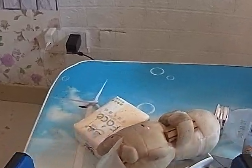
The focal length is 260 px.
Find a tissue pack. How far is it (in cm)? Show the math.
Location: (109, 124)
Edge pixels: (82, 143), (133, 105)
Apparent size = √((133 - 82)² + (143 - 105)²) = 64 px
True size ≈ 6.5 cm
Distance from the camera = focal length · true size / apparent size = 260 · 6.5 / 64 = 26.4 cm
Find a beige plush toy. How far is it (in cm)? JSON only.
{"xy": [163, 141], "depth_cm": 20.1}
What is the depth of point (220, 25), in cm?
82.3
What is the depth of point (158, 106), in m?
0.304
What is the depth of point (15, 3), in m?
0.836
